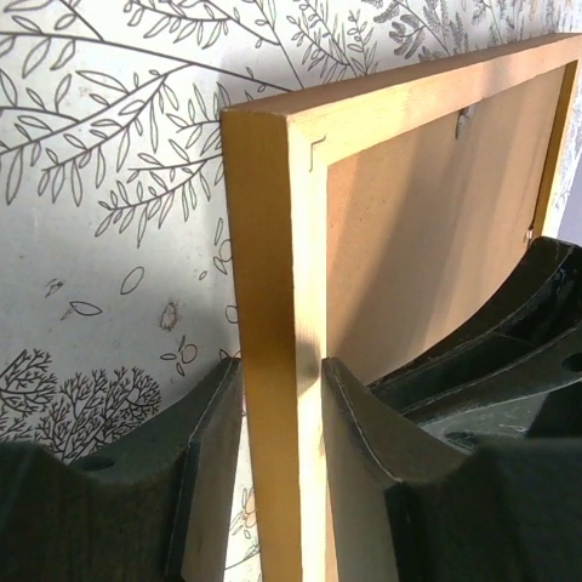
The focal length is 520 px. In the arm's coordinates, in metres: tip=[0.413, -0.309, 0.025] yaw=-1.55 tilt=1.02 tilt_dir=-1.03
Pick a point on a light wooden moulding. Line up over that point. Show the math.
Light wooden moulding: at (388, 194)
Going straight down, the gripper lands at: (282, 362)
Gap right in the picture ≈ 0.075 m
Gap up in the picture ≈ 0.032 m
Picture right, in the arm's axes = (cos(yaw), sin(yaw)) = (cos(-1.55), sin(-1.55)) = (0.021, -1.000)
Picture up, in the arm's axes = (-sin(yaw), cos(yaw)) = (1.000, 0.021)
Move = gap right * picture right + gap up * picture up = 0.075 * (0.021, -1.000) + 0.032 * (1.000, 0.021) = (0.034, -0.074) m
Target = tip + move = (0.413, -0.309) + (0.034, -0.074) = (0.447, -0.383) m
Distance to move = sqrt(0.034^2 + (-0.074)^2) = 0.081 m
Lined up before the move (within 0.02 m)? 0.081 >= 0.02, so no
